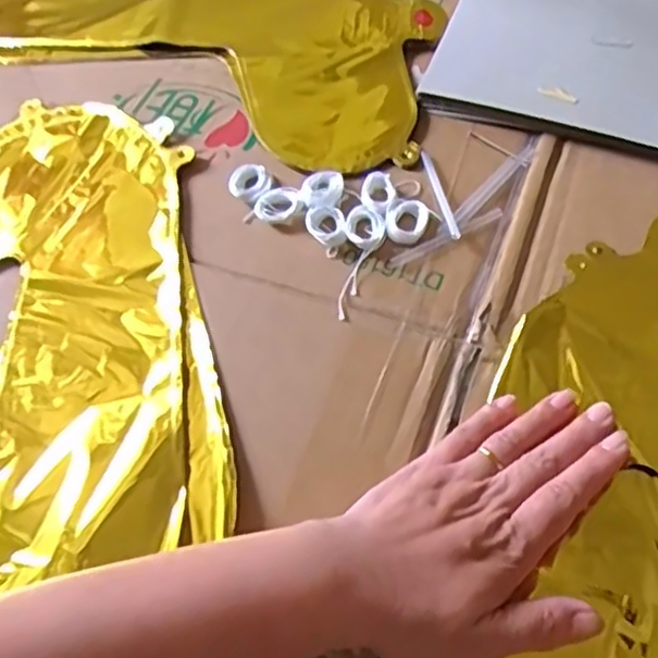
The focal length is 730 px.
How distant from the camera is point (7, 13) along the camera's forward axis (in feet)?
2.216

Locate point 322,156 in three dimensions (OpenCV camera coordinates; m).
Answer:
(-0.004, -0.118, 0.499)

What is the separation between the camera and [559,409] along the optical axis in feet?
1.213

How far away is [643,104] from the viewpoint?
48.1 cm

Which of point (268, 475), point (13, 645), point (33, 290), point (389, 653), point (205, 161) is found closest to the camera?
point (13, 645)

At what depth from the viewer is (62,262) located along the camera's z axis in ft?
1.547

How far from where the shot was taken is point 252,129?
0.530 meters

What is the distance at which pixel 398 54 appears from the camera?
551 mm

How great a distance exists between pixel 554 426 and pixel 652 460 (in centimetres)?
5.3

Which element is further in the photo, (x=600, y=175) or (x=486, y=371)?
(x=600, y=175)

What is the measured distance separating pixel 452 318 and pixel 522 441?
0.305ft

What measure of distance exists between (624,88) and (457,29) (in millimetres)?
135

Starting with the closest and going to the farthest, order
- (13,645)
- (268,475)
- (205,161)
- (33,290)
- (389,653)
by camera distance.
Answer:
(13,645)
(389,653)
(268,475)
(33,290)
(205,161)

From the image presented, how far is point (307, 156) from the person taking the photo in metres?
0.499

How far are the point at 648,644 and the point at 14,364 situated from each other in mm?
364

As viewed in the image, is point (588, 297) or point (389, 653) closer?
point (389, 653)

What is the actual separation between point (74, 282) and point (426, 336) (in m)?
0.219

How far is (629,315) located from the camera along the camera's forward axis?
1.316ft

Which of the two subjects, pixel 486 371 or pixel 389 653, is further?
pixel 486 371

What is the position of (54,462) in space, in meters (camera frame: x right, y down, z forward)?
(-0.143, 0.071, 0.402)

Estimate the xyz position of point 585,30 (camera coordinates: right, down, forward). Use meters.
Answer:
(0.190, -0.221, 0.523)

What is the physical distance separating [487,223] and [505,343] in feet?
0.303

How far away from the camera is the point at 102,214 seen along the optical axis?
498 millimetres
